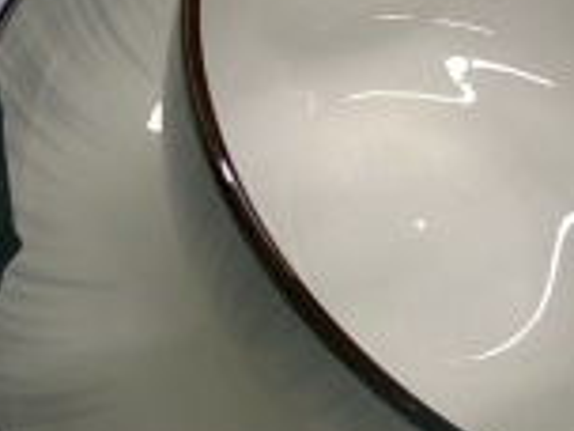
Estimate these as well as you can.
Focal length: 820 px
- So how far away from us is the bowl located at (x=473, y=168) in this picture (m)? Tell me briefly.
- Looks like 0.175 m.
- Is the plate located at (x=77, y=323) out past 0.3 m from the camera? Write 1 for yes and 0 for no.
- 0
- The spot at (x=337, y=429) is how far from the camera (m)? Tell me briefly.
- I'd estimate 0.097 m.
